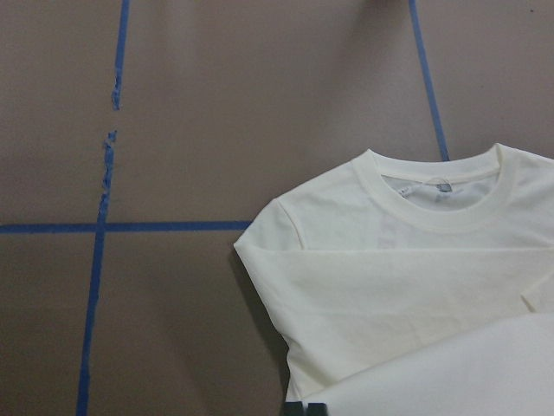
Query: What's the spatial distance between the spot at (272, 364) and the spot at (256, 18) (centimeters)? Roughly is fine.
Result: 44 cm
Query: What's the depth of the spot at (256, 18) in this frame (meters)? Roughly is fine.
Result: 0.55 m
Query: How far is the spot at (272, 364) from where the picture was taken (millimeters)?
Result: 396 mm
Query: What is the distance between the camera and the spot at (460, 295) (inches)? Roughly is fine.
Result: 17 in
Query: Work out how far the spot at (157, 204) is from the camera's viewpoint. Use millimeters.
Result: 445 mm
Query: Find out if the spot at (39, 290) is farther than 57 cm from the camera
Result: nope
